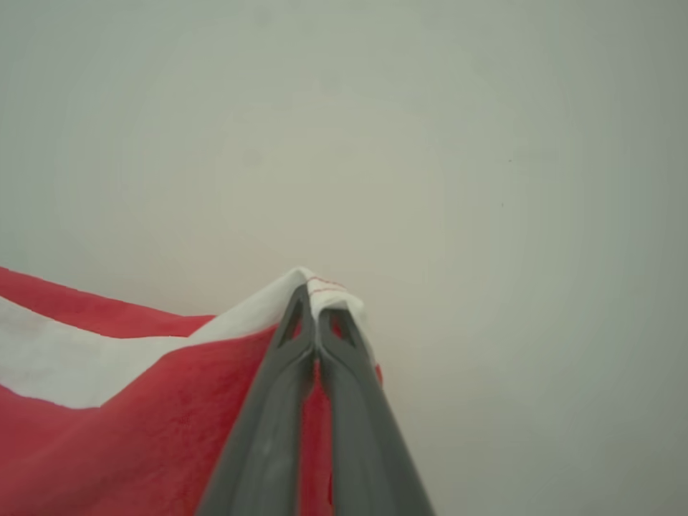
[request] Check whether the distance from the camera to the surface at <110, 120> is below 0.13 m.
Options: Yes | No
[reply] No
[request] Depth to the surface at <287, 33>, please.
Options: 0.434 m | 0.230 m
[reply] 0.230 m
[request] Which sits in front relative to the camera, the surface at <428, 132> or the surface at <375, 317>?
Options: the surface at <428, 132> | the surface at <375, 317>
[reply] the surface at <428, 132>
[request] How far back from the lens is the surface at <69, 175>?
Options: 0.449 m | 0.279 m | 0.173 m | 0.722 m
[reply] 0.279 m
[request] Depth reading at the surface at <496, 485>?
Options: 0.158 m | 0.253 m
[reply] 0.253 m
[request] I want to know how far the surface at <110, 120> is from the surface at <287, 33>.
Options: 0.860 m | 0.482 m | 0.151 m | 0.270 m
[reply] 0.151 m
